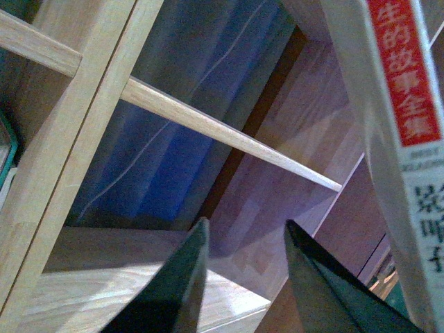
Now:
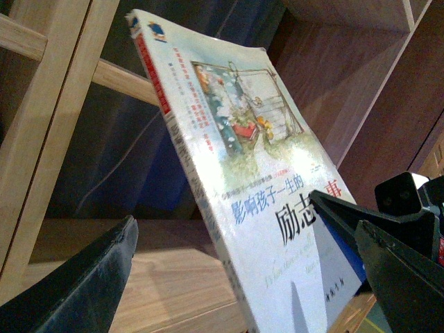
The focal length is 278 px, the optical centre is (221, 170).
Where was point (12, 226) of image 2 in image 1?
[27, 241]
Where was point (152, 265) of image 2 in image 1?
hidden
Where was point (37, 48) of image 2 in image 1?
[71, 65]
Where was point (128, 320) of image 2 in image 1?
out of view
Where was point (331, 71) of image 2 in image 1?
[339, 92]
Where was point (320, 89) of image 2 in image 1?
[327, 109]
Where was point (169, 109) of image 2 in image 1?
moved
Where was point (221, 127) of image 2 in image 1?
moved
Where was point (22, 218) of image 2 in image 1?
[38, 233]
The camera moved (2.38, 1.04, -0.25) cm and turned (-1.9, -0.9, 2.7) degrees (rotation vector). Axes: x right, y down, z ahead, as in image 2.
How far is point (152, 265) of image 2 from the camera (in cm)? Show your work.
Same point in image 1: hidden, so can't triangulate
Depth by eye ≈ 56.7 cm
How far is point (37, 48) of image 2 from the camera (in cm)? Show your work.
Same point in image 1: (71, 65)
Lens distortion: small
With the camera's turn undone = (71, 65) rotated by (1.9, 0.9, -2.7) degrees = (70, 62)
Shift in x = 70 - 37 = 33 px
Pixels from centre = 70 - 221 = -151 px
Depth = (focal length · move right - pixels from centre · move ahead) / shift = (278 · 2.38 - (-151) · (-0.25)) / 33 = (661.64 - 37.75) / 33 = 623.89 / 33 = 18.9 cm
